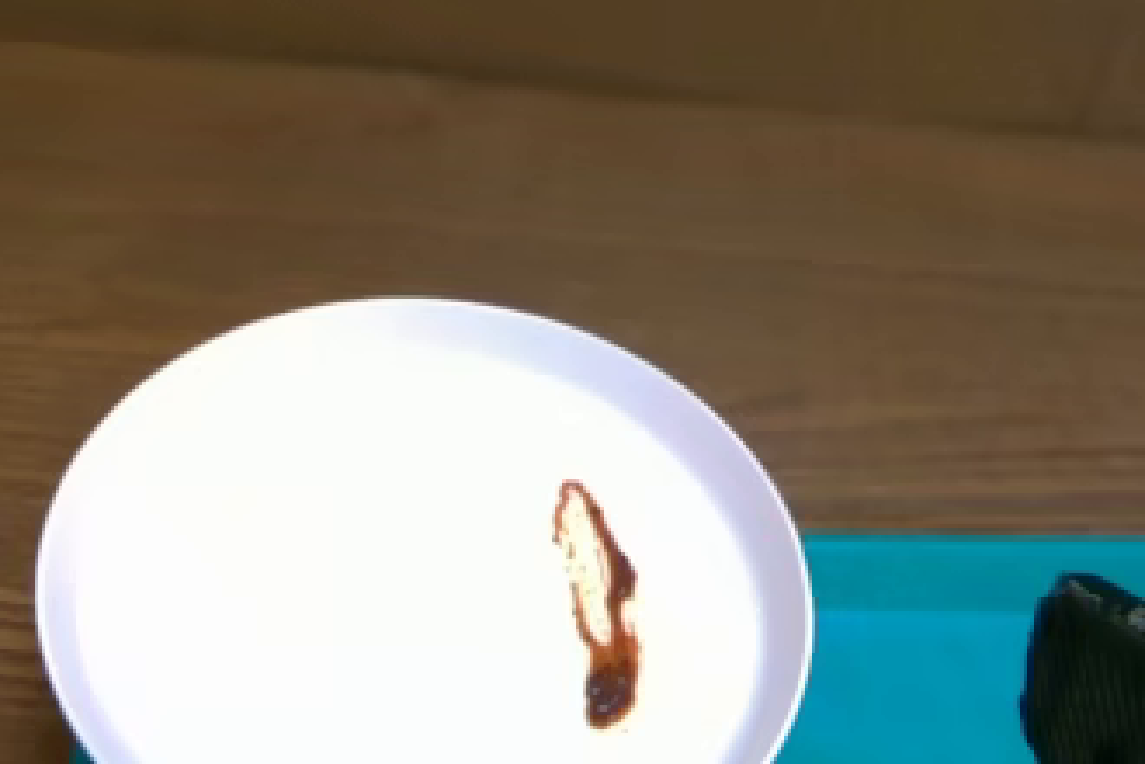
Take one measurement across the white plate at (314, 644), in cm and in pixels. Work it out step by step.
Actual span ~ 18.7 cm
Opposite edges: (39, 573), (806, 573)
Span in pixels = 806 - 39 = 767 px
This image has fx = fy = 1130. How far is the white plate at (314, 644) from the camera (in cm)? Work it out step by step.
Distance = focal length * actual span / span in pixels = 1130 * 18.7 / 767 = 27.6 cm
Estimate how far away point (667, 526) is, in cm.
31.0
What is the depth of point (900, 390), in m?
0.410
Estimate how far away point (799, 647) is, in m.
0.266
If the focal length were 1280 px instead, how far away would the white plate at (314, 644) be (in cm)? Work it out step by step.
Distance = focal length * actual span / span in pixels = 1280 * 18.7 / 767 = 31.2 cm
